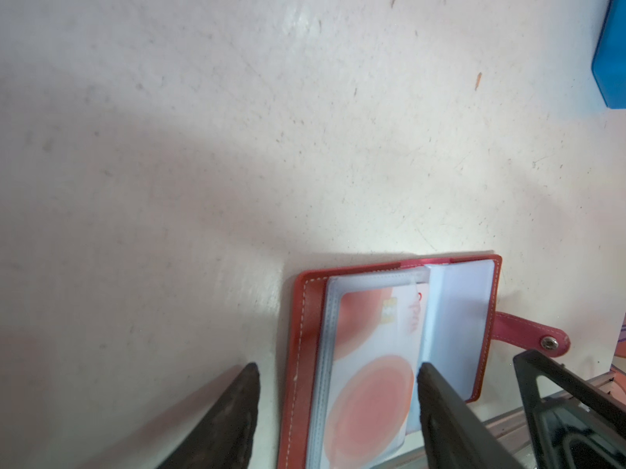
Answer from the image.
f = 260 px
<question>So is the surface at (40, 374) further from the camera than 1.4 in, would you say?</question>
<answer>yep</answer>
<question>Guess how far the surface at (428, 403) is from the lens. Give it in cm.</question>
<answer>It's about 8.1 cm away.</answer>
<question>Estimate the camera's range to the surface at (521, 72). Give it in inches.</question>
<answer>6.0 in.</answer>
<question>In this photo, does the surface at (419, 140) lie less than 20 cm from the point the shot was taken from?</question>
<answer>yep</answer>
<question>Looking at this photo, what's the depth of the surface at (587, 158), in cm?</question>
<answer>23.2 cm or so.</answer>
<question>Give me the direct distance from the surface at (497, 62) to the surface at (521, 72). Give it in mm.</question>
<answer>Around 29 mm, point to point.</answer>
